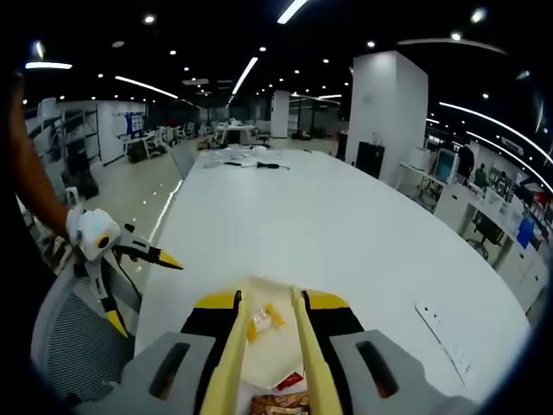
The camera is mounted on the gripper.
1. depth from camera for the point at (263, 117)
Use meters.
5.65 metres.
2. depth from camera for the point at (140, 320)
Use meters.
0.24 metres.
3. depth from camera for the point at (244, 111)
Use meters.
5.56 metres.
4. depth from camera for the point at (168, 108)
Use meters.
4.98 metres.
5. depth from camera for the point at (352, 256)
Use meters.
0.45 metres.
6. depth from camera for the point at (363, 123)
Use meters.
2.53 metres.
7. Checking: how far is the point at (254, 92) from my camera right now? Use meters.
5.22 metres.
